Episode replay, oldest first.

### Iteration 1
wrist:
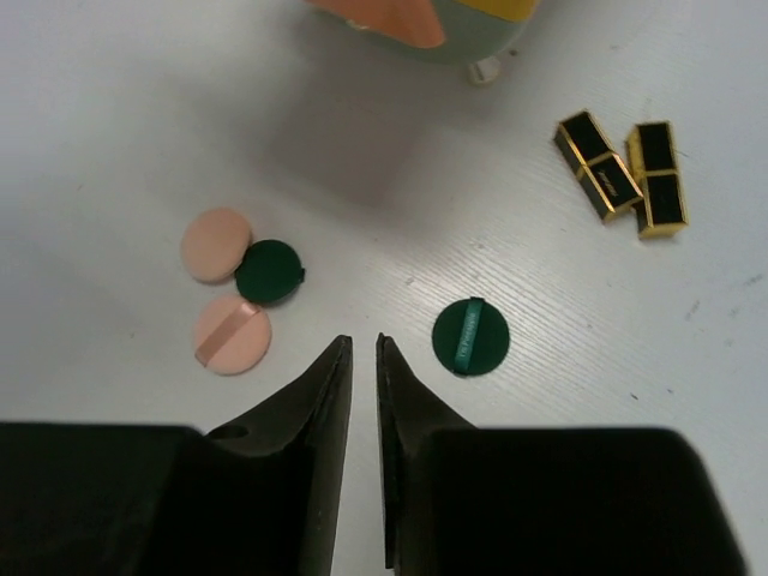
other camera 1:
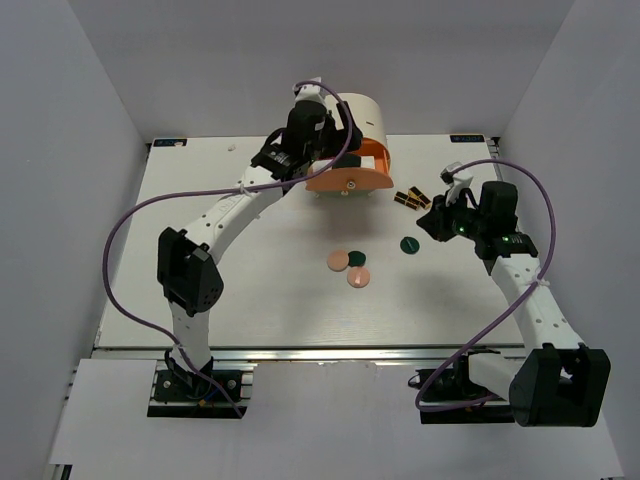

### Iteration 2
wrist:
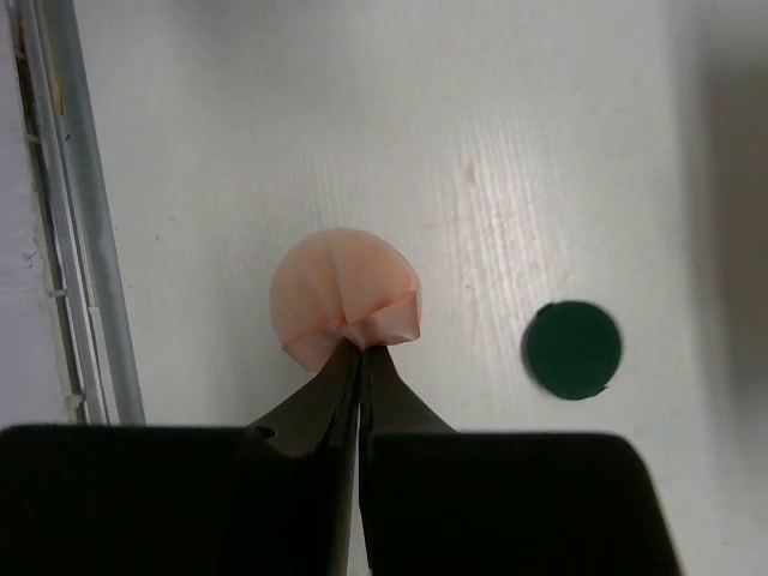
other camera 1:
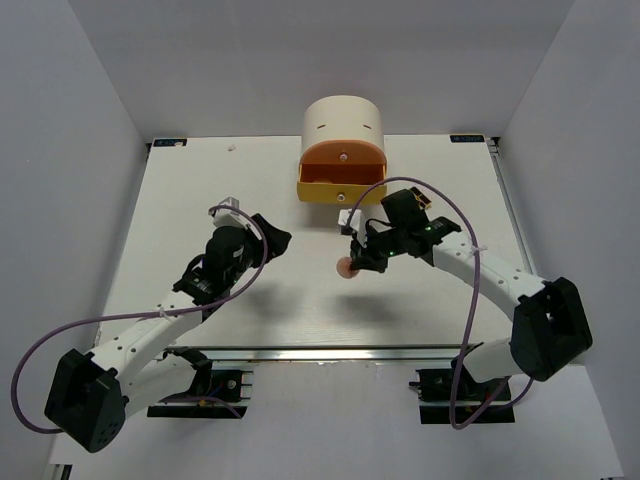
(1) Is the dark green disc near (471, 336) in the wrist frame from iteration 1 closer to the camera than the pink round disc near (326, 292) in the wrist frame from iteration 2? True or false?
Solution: False.
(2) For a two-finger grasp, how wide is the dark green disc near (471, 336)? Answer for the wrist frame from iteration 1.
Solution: 0.051 m.
